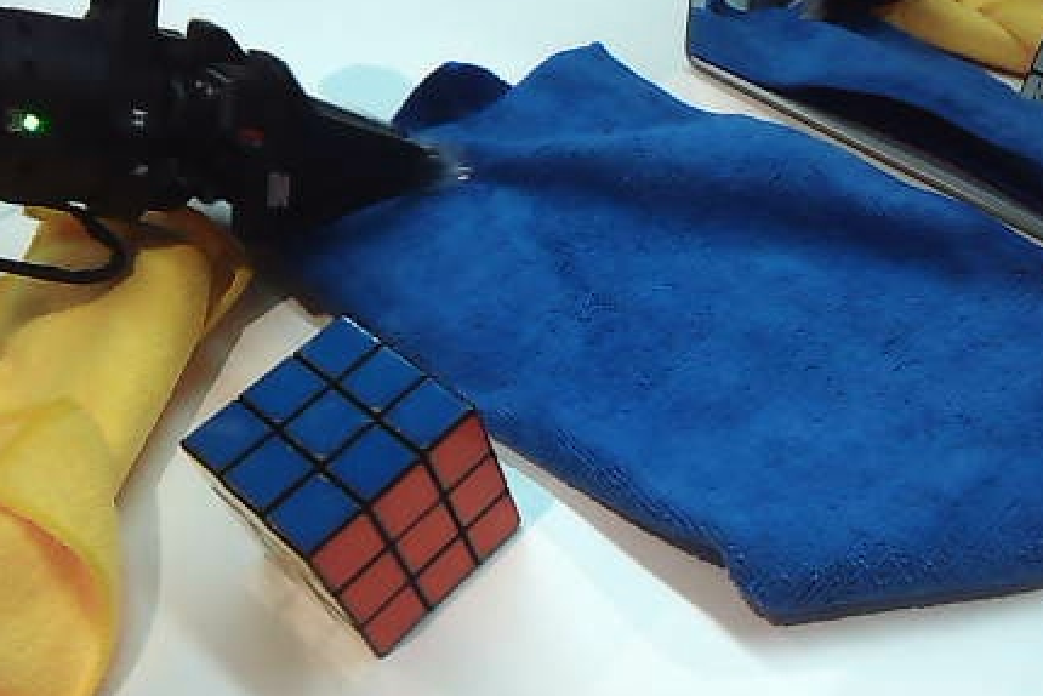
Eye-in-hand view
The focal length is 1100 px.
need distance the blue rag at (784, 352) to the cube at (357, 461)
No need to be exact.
roughly 6 in
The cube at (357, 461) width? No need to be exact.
roughly 3 in
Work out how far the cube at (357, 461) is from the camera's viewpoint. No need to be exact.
Estimated at 11 in.
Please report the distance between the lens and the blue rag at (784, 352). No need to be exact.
The depth is 14 in.
